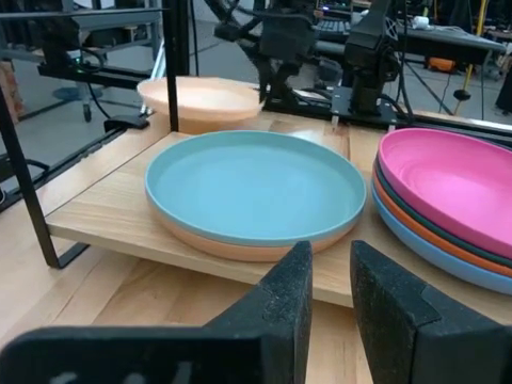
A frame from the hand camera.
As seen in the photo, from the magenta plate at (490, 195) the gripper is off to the left.
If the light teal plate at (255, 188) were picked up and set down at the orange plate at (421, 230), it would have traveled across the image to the right.
